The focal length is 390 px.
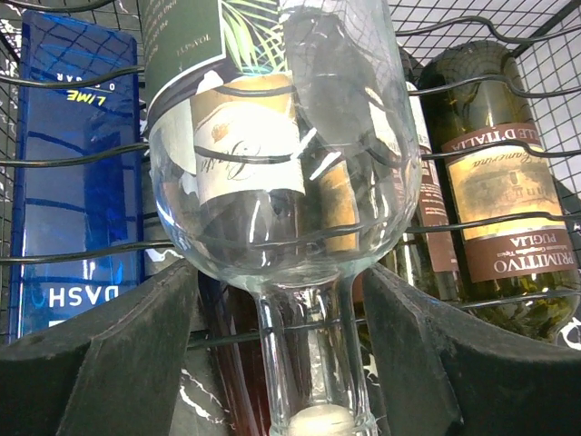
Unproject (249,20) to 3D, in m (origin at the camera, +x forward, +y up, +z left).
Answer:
(0.108, 0.054, 0.011)

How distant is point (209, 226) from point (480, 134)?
0.229m

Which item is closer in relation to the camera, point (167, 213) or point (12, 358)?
point (12, 358)

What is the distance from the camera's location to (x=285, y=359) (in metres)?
0.120

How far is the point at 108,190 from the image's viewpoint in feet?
0.665

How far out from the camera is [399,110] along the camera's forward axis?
12.2cm

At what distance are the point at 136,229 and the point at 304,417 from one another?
0.133 m

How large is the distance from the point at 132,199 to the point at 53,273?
0.175ft

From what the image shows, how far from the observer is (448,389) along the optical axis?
0.233ft

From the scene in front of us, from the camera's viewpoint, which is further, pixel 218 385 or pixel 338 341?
pixel 218 385

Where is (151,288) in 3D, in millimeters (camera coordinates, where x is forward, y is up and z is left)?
(109, -20, 39)

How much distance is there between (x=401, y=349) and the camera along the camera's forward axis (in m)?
0.098

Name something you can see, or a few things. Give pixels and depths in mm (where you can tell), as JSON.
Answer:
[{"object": "blue container", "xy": [70, 182], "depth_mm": 194}, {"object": "clear bottle", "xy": [288, 146]}]

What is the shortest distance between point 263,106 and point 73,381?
0.249 feet

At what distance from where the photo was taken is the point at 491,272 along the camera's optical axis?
0.254m

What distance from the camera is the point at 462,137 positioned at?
0.277 metres

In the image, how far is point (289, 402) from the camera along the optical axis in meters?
0.119

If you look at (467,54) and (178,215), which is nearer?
(178,215)
